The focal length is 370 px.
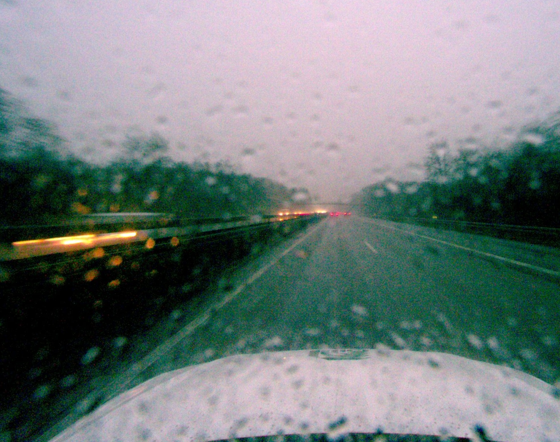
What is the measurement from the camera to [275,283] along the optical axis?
26.4ft

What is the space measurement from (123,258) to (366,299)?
4495 millimetres

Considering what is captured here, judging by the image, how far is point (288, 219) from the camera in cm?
3251

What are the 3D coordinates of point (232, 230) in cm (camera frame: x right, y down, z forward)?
(-183, 36, 1545)

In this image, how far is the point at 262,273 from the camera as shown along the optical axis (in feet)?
31.1

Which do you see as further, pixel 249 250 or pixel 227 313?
pixel 249 250

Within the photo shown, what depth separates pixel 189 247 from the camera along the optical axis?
9879 millimetres

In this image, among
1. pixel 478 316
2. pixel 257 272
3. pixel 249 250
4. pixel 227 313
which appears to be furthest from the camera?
pixel 249 250

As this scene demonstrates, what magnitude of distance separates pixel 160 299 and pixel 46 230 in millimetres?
1948

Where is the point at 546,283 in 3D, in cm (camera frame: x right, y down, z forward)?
(538, 126, 679)

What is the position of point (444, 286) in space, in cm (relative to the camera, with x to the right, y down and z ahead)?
(328, 130, 700)

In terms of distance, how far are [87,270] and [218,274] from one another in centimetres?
348

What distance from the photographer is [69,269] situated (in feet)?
19.4

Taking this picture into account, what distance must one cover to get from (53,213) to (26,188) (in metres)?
3.27

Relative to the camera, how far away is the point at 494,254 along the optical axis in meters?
11.7

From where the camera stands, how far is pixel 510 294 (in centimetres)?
611

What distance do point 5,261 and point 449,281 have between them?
7683mm

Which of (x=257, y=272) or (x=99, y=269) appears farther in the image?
(x=257, y=272)

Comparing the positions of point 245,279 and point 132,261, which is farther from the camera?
point 245,279

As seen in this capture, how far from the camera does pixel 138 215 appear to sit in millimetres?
15100

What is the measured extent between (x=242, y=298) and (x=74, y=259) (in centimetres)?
282

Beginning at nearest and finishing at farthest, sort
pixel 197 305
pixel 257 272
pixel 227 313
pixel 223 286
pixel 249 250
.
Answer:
1. pixel 227 313
2. pixel 197 305
3. pixel 223 286
4. pixel 257 272
5. pixel 249 250

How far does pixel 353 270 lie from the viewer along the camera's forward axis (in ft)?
31.1
